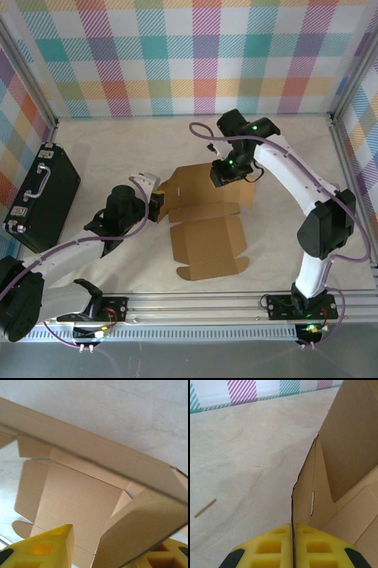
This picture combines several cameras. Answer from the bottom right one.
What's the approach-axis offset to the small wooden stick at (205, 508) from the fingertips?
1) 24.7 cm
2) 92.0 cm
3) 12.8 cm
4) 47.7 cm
3
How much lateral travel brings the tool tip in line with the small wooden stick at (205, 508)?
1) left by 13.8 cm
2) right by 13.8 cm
1
